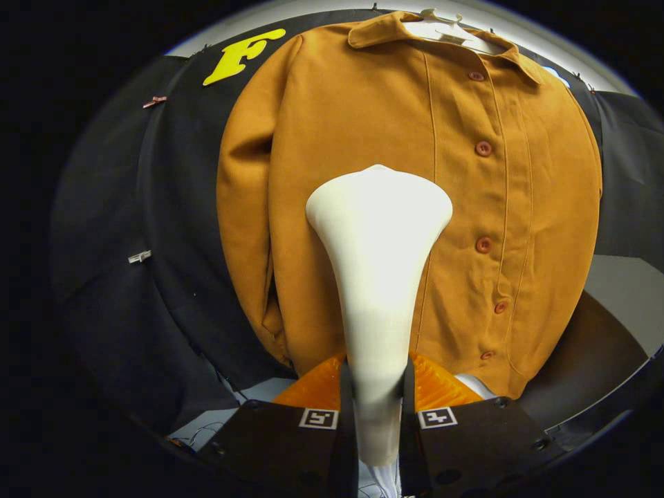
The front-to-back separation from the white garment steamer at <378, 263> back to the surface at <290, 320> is 8.2 centimetres.
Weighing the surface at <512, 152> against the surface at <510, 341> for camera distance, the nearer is the surface at <512, 152>.
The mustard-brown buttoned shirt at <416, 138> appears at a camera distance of 15.0 centimetres.
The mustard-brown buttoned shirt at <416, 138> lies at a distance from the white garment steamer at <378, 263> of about 12.2 centimetres.
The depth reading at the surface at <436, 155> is 15.1 centimetres.
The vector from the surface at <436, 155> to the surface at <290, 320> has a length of 20.6 centimetres.
